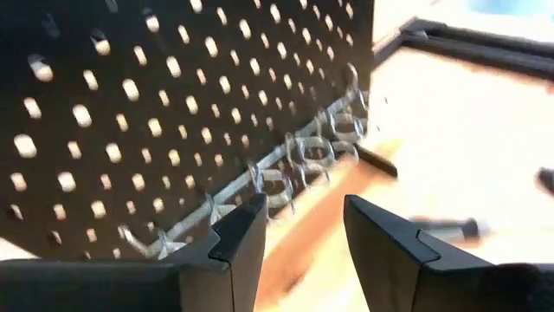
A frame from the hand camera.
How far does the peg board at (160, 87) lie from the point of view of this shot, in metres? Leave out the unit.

0.156

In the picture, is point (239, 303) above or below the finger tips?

Below.

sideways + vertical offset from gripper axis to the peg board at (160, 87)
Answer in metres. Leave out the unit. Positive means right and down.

(-0.077, -0.039)

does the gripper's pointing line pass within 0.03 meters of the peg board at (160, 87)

No.

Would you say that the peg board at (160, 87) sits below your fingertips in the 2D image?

No.

